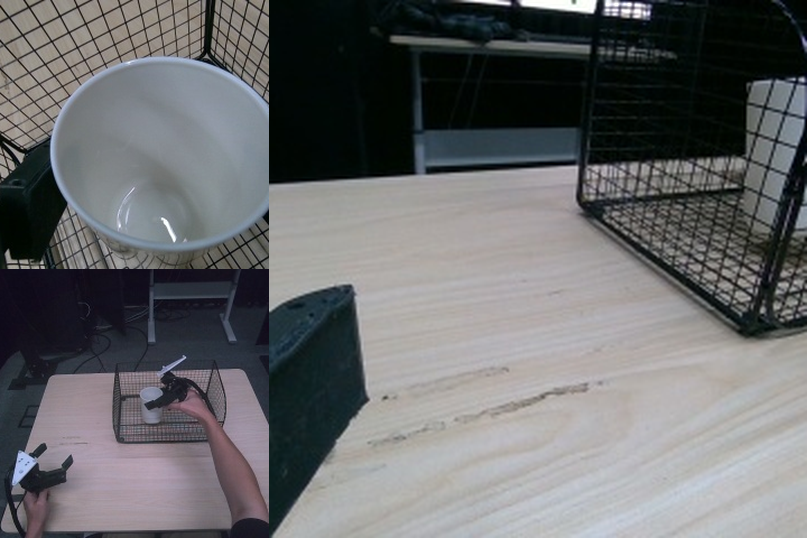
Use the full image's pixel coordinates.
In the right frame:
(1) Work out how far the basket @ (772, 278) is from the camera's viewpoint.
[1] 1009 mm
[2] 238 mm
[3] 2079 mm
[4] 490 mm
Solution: 2
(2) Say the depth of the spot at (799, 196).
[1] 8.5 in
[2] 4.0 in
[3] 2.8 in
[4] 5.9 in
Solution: 1
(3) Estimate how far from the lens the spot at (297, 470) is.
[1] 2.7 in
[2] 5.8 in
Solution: 1
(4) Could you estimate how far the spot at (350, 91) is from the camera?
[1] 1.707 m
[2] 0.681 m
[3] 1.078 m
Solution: 1
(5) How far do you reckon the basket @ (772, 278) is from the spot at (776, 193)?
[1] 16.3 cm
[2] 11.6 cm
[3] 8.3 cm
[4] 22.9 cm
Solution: 2
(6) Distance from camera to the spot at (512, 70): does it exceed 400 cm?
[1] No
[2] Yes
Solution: 1
